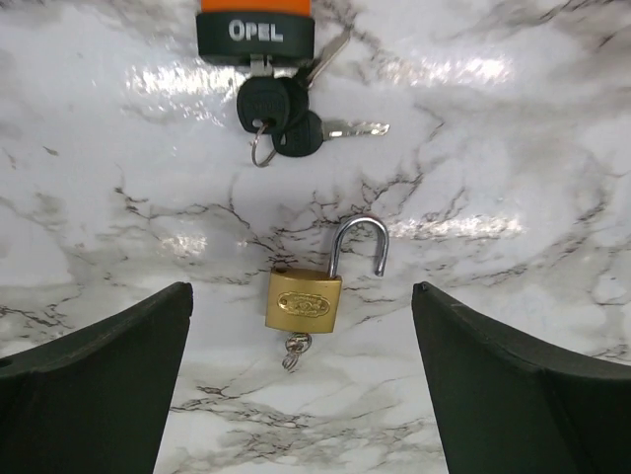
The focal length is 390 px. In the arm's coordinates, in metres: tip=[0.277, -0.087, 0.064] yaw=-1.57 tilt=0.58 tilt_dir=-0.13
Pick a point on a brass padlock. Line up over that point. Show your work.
Brass padlock: pixel (303, 296)
Spot straight below the gripper: (297, 247)
Gap right in the picture ≈ 0.002 m
Gap up in the picture ≈ -0.023 m
Picture right, in the arm's axes = (cos(yaw), sin(yaw)) = (cos(-1.57), sin(-1.57)) = (0.001, -1.000)
Picture up, in the arm's axes = (-sin(yaw), cos(yaw)) = (1.000, 0.001)
Move = gap right × picture right + gap up × picture up = 0.002 × (0.001, -1.000) + (-0.023) × (1.000, 0.001) = (-0.023, -0.002) m
New position = tip + move = (0.277, -0.087) + (-0.023, -0.002) = (0.254, -0.089) m
Distance to move = √((-0.023)² + (-0.002)²) = 0.023 m
Lined up already (within 0.02 m)? 0.023 ≥ 0.02, so no
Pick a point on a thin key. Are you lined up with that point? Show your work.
Thin key: pixel (306, 76)
Spot straight below the gripper: (297, 247)
Gap right in the picture ≈ 0.006 m
Gap up in the picture ≈ 0.081 m
Picture right, in the arm's axes = (cos(yaw), sin(yaw)) = (cos(-1.57), sin(-1.57)) = (0.001, -1.000)
Picture up, in the arm's axes = (-sin(yaw), cos(yaw)) = (1.000, 0.001)
Move = gap right × picture right + gap up × picture up = 0.006 × (0.001, -1.000) + 0.081 × (1.000, 0.001) = (0.081, -0.006) m
New position = tip + move = (0.277, -0.087) + (0.081, -0.006) = (0.358, -0.093) m
Distance to move = √(0.081² + (-0.006)²) = 0.081 m
Lined up (within 0.02 m)? 0.081 ≥ 0.02, so no
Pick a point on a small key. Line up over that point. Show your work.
Small key: pixel (263, 103)
Spot straight below the gripper: (297, 247)
Gap right in the picture ≈ -0.013 m
Gap up in the picture ≈ 0.069 m
Picture right, in the arm's axes = (cos(yaw), sin(yaw)) = (cos(-1.57), sin(-1.57)) = (0.001, -1.000)
Picture up, in the arm's axes = (-sin(yaw), cos(yaw)) = (1.000, 0.001)
Move = gap right × picture right + gap up × picture up = -0.013 × (0.001, -1.000) + 0.069 × (1.000, 0.001) = (0.069, 0.013) m
New position = tip + move = (0.277, -0.087) + (0.069, 0.013) = (0.346, -0.074) m
Distance to move = √(0.069² + 0.013²) = 0.070 m
Lined up already (within 0.02 m)? 0.070 ≥ 0.02, so no
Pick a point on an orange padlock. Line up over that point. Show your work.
Orange padlock: pixel (240, 32)
Spot straight below the gripper: (297, 247)
Gap right in the picture ≈ -0.020 m
Gap up in the picture ≈ 0.095 m
Picture right, in the arm's axes = (cos(yaw), sin(yaw)) = (cos(-1.57), sin(-1.57)) = (0.001, -1.000)
Picture up, in the arm's axes = (-sin(yaw), cos(yaw)) = (1.000, 0.001)
Move = gap right × picture right + gap up × picture up = -0.020 × (0.001, -1.000) + 0.095 × (1.000, 0.001) = (0.095, 0.020) m
New position = tip + move = (0.277, -0.087) + (0.095, 0.020) = (0.372, -0.067) m
Distance to move = √(0.095² + 0.020²) = 0.097 m
Lined up already (within 0.02 m)? 0.097 ≥ 0.02, so no
